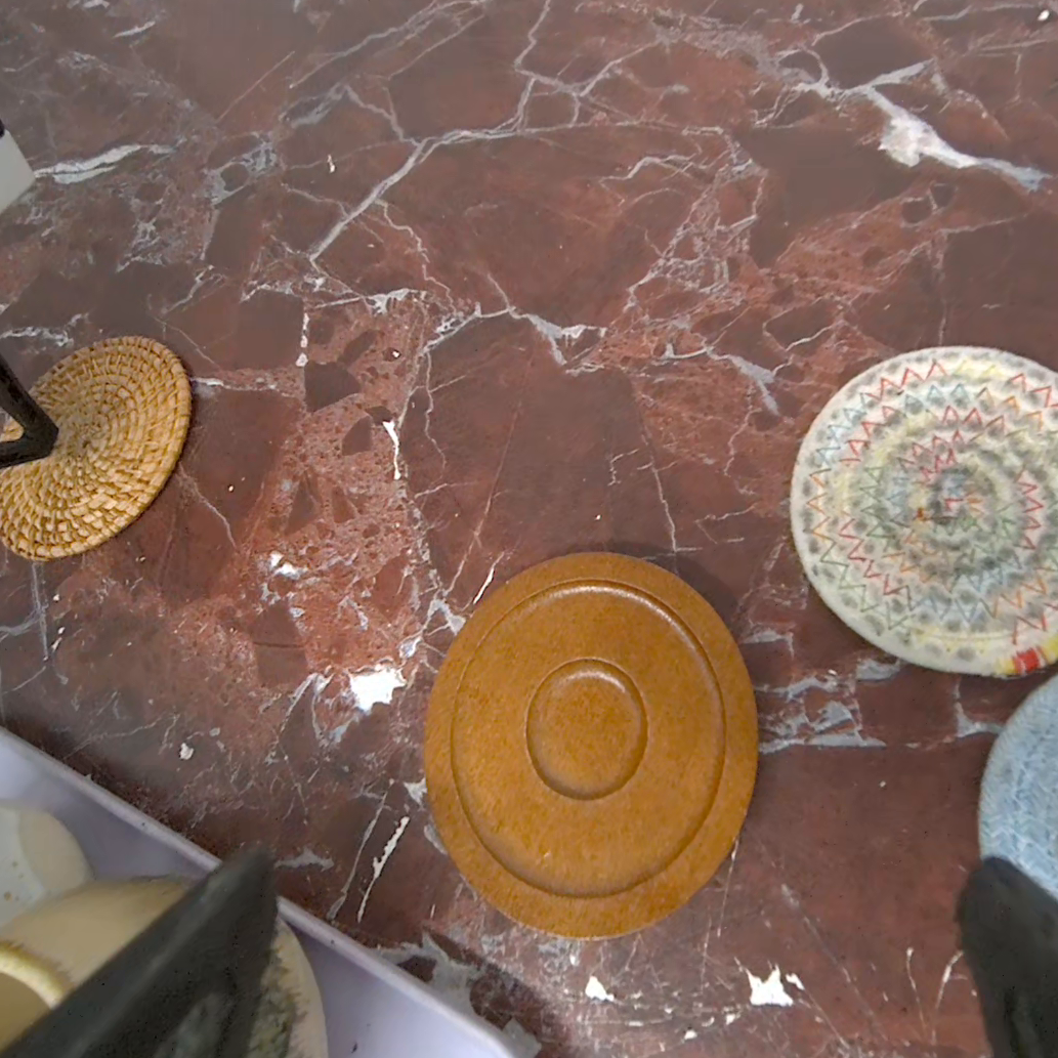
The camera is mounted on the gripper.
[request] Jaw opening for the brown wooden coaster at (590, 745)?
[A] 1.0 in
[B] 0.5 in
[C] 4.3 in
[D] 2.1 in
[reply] C
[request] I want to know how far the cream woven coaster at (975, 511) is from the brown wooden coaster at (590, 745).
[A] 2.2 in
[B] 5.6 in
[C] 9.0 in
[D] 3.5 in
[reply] B
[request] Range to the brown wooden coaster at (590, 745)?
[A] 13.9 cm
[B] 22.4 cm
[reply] B
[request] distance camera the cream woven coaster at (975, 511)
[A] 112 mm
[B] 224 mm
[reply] B
